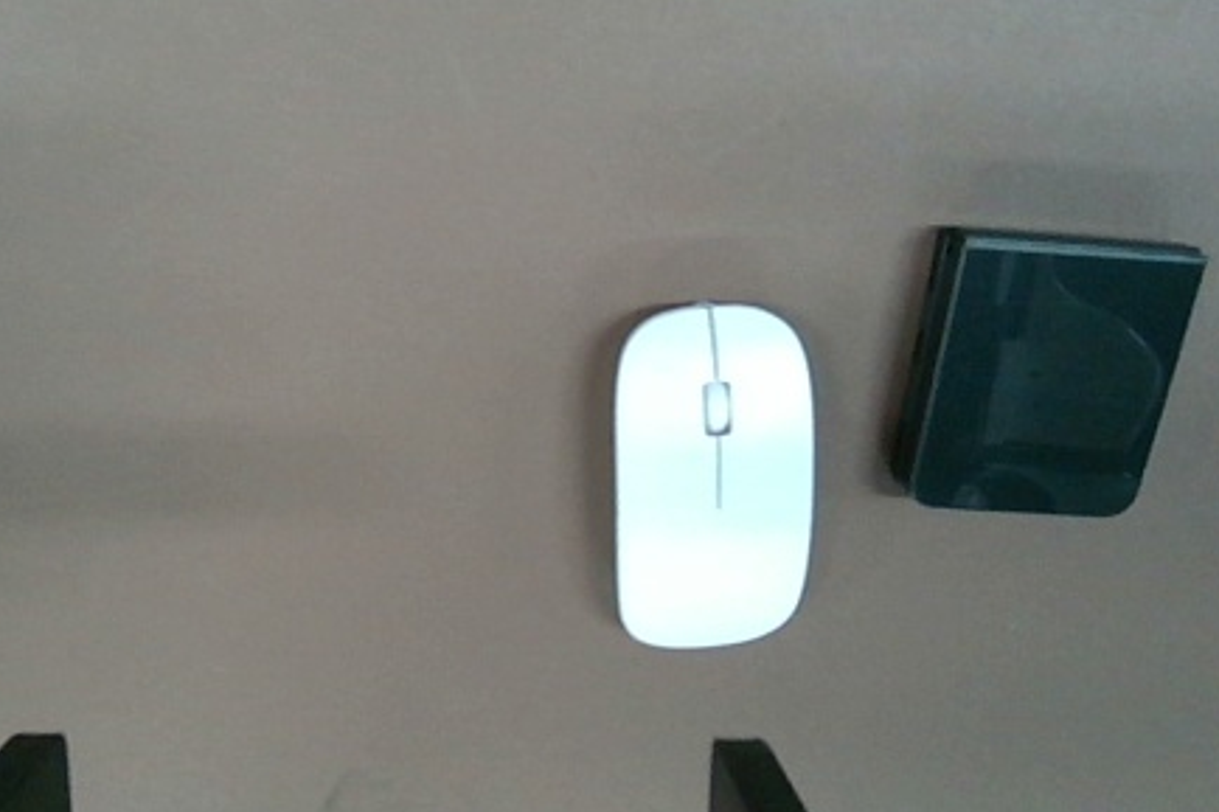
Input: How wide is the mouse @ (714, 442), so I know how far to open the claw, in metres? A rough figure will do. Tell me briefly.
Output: A grasp on the mouse @ (714, 442) requires a jaw opening of about 0.06 metres.
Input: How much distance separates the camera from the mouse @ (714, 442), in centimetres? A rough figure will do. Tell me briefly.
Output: In this image, the depth of the mouse @ (714, 442) is roughly 31 centimetres.
